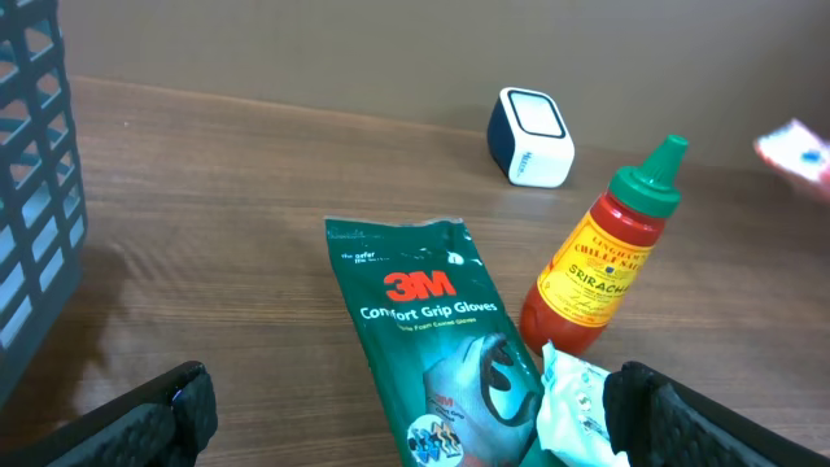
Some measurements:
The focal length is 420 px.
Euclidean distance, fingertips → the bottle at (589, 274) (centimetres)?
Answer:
23.3cm from the fingertips.
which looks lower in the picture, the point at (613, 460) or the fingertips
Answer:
The point at (613, 460) is lower in the picture.
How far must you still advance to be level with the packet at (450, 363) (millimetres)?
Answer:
145mm or so.
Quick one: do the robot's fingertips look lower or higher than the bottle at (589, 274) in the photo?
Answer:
The robot's fingertips are lower in the photo.
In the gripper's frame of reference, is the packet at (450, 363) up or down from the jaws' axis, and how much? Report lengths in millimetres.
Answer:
The gripper should go 130mm down.
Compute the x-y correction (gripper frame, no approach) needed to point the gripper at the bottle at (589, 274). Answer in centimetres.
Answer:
Shift 12.2cm right and 8.2cm down.
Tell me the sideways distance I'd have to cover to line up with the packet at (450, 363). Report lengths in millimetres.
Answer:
Something like 24mm right.
